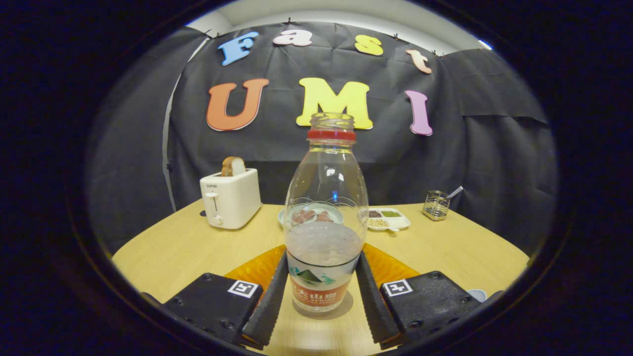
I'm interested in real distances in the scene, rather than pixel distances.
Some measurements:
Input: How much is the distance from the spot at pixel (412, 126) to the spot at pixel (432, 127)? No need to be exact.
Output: Approximately 6 inches.
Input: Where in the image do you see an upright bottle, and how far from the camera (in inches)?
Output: (325, 217), 4 inches
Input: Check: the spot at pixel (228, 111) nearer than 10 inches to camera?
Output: No.
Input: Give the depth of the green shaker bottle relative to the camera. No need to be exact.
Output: This photo doesn't show any green shaker bottle.
